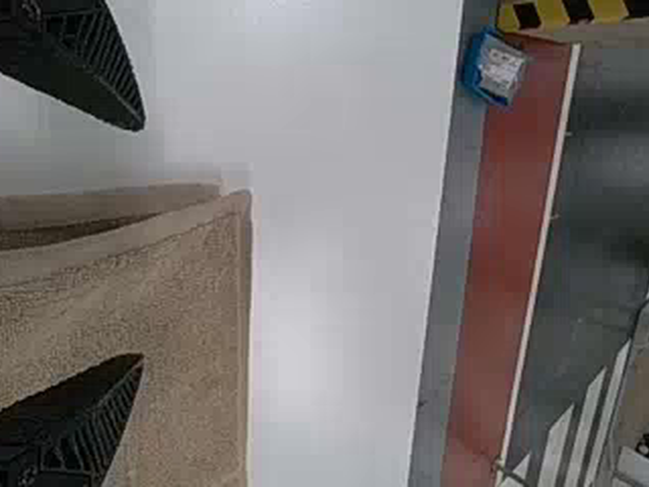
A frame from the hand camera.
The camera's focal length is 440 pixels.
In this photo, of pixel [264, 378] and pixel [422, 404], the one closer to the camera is pixel [264, 378].
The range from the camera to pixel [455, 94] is 1.8 meters.
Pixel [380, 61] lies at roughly 0.3 meters from the camera.
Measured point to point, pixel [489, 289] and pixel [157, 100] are 2.4 meters apart.
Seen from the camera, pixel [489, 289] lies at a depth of 2.4 meters.
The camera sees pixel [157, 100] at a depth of 0.2 meters.
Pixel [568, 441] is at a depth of 4.7 meters.
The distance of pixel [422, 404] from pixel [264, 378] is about 2.1 meters.
